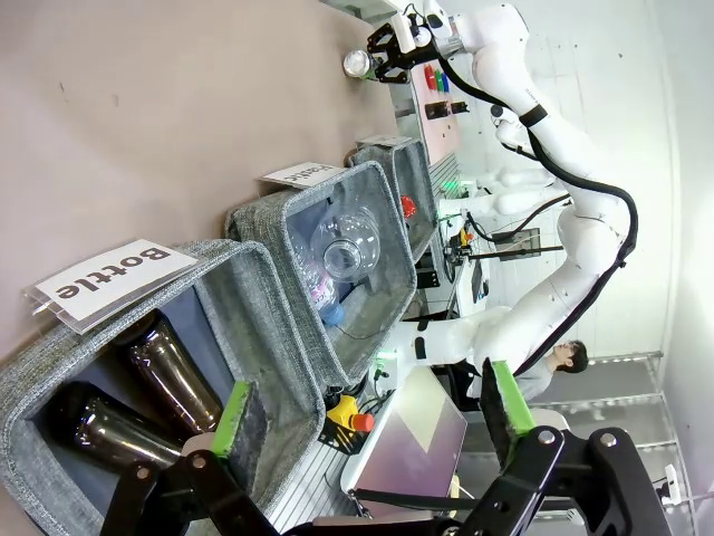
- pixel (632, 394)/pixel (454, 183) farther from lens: Pixel (632, 394)
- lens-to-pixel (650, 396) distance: 9.9 feet
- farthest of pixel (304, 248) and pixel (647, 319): Pixel (647, 319)
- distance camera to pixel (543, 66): 9.1 feet
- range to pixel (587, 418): 10.1 feet
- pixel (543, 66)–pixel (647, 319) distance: 8.0 feet
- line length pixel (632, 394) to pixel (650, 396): 0.7 feet
